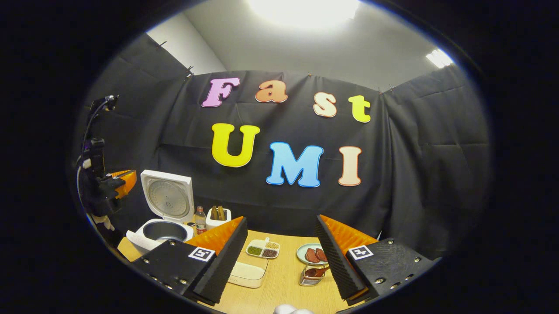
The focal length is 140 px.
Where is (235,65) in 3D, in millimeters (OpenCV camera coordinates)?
(-885, -2093, 2055)

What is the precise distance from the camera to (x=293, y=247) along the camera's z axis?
2.013 ft

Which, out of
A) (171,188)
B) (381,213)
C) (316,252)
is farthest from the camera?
(381,213)

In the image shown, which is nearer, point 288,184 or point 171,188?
point 171,188

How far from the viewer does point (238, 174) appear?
2.880 feet

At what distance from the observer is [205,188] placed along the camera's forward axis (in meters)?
0.857

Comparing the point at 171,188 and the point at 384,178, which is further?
the point at 384,178

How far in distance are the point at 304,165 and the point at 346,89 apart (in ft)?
2.868

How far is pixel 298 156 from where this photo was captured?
2.943ft

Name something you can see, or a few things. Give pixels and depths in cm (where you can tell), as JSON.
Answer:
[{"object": "wooden spoon", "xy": [315, 272]}, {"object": "rice cooker", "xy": [165, 219]}, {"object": "divided white dish", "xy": [262, 249], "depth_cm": 55.5}]

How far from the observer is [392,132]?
860 mm

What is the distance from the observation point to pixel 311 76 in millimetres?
1005

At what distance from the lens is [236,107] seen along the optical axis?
3.015ft

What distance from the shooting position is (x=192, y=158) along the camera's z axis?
2.825 ft

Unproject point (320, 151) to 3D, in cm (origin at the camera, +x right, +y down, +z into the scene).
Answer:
(26.0, -6.6, 90.2)

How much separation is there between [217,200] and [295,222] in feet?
1.803

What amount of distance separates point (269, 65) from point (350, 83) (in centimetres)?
178.0

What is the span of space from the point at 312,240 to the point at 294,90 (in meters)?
1.182
